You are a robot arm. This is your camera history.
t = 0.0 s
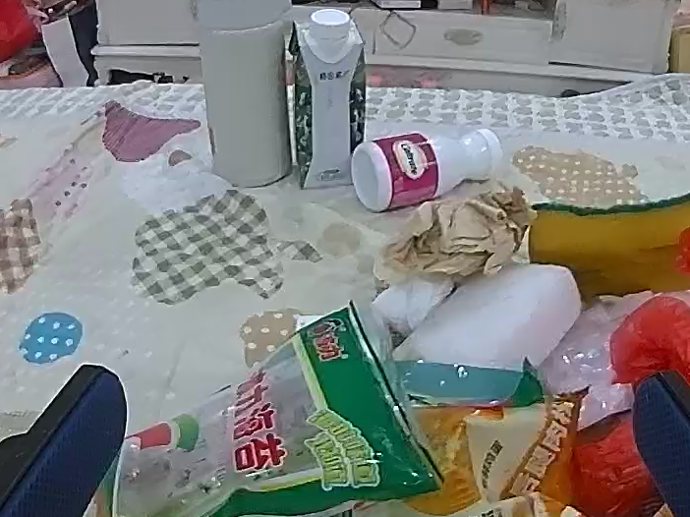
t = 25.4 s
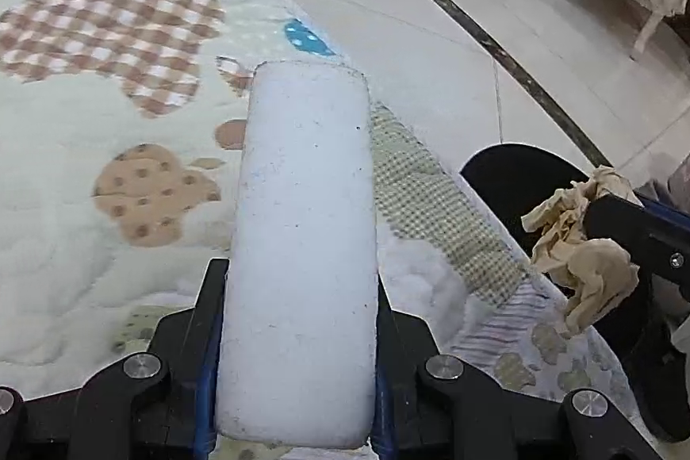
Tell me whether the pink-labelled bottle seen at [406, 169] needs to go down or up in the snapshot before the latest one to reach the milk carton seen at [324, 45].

up

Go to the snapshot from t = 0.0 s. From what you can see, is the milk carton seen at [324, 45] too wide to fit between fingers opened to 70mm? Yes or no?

no

